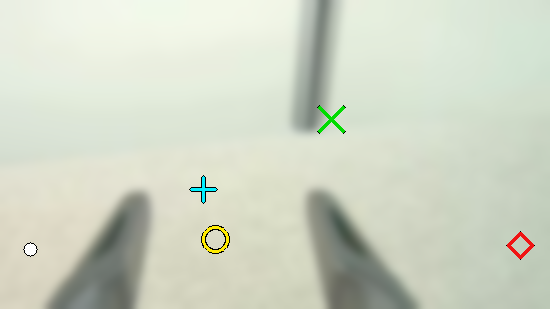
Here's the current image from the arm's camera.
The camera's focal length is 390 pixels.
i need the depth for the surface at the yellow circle About 198 millimeters.
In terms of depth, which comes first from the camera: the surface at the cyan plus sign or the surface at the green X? The surface at the cyan plus sign.
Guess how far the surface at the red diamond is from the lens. About 204 millimeters.
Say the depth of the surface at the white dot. About 186 millimeters.
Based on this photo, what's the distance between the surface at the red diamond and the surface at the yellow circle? About 153 millimeters.
